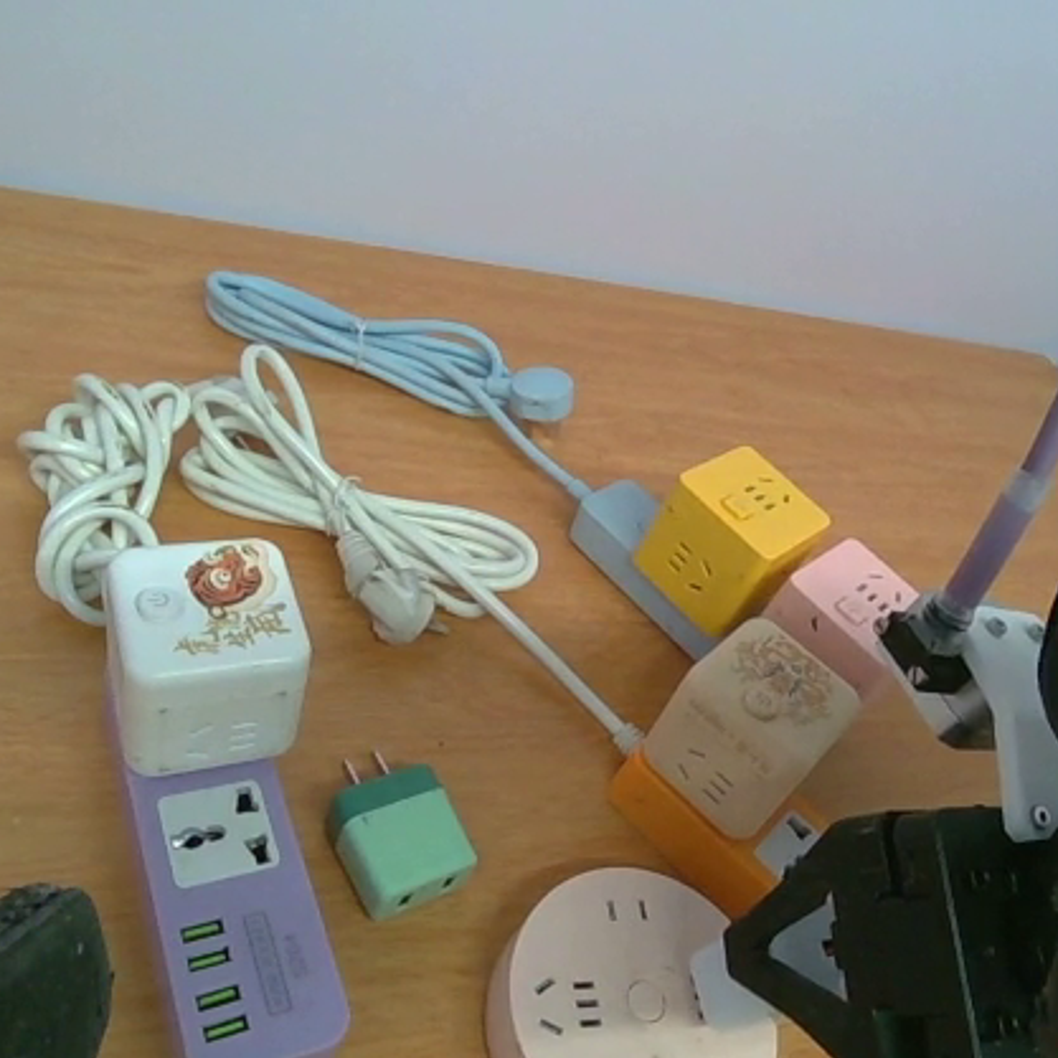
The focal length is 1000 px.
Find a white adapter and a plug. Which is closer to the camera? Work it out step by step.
White adapter: pixel (204, 620), depth ≈ 31.1 cm
Plug: pixel (397, 830), depth ≈ 35.7 cm
Comparison: 31.1 < 35.7
Answer: white adapter
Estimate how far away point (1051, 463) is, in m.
0.24
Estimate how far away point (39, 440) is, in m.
0.41
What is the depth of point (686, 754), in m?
0.39
